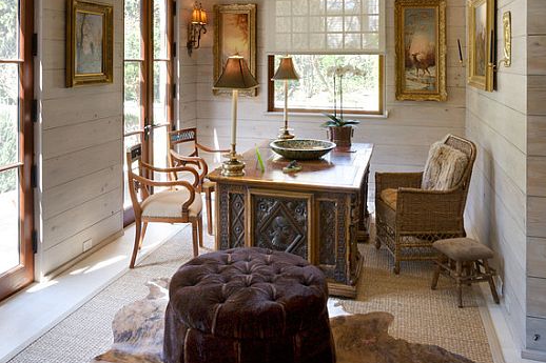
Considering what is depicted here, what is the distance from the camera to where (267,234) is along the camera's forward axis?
3.95 m

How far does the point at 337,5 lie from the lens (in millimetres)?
6231

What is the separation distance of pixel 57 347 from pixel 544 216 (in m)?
2.55

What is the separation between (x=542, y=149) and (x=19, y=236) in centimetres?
312

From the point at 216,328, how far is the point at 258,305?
198 millimetres

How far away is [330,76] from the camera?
21.2ft

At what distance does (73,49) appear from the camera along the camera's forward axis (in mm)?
4085

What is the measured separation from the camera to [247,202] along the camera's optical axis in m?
3.92

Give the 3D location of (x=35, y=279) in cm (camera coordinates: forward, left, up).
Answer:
(404, 161, -66)

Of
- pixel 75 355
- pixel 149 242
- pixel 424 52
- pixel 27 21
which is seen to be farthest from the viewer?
pixel 424 52

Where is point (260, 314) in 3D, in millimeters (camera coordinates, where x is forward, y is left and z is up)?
(2540, 54, -541)

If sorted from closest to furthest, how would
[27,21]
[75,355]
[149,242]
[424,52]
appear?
[75,355] → [27,21] → [149,242] → [424,52]

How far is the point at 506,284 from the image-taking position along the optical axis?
3.78 metres

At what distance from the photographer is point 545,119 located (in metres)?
3.09

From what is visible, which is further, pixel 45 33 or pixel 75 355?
pixel 45 33

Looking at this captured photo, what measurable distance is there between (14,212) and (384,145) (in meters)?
3.83

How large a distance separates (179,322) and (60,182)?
1.93m

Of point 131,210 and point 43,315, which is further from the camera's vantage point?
point 131,210

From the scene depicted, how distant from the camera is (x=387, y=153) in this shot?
20.8 feet

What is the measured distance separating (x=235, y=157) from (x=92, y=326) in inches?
54.3

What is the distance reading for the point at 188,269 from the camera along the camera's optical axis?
2.95m

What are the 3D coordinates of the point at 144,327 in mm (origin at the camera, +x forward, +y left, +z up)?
(3334, 704, -798)

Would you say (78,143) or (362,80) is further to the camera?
(362,80)
